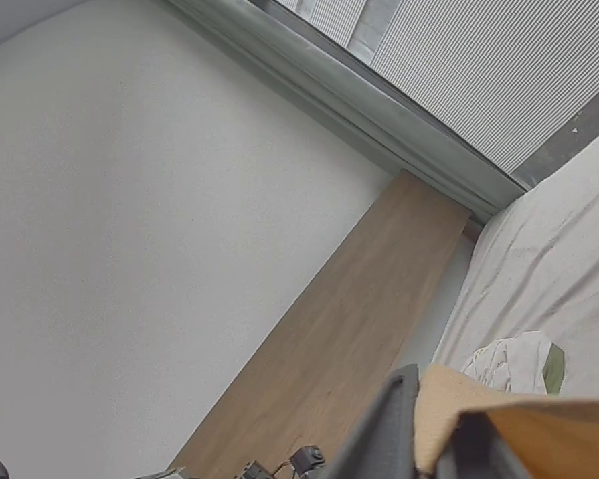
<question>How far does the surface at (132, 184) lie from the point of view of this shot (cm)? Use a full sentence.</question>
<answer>The surface at (132, 184) sits 136.5 cm from the camera.</answer>
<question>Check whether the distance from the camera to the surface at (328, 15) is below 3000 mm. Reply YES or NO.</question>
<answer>YES.</answer>
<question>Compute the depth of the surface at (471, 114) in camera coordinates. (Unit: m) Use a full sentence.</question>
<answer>The depth of the surface at (471, 114) is 1.241 m.</answer>
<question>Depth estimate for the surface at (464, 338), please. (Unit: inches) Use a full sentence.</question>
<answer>In this image, the depth of the surface at (464, 338) is roughly 37.8 in.</answer>
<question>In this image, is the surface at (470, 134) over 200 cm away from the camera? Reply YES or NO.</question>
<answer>NO.</answer>
